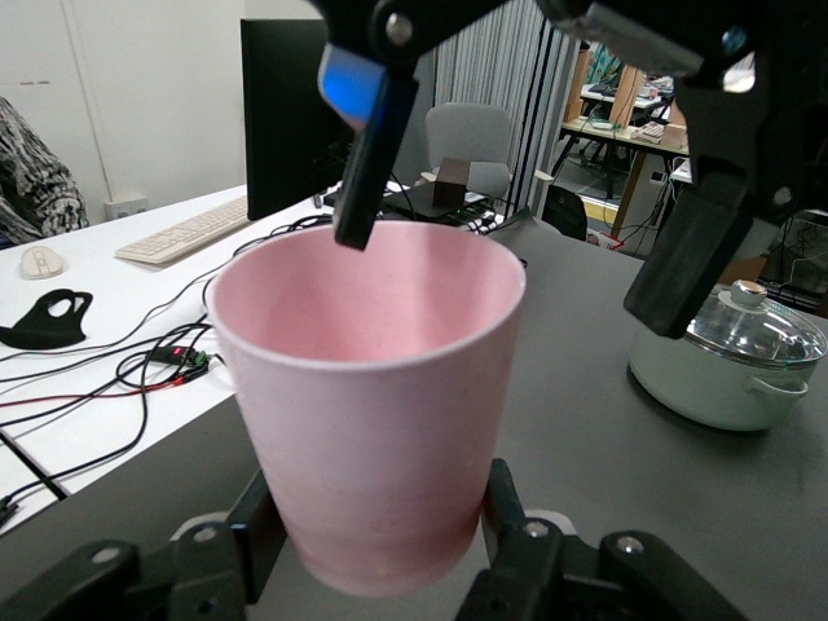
Find the true width of the cup.
5.7 cm.
Next: overall length of the cup.
9.7 cm.
Give the depth of the cup relative to the camera.
8.4 cm.
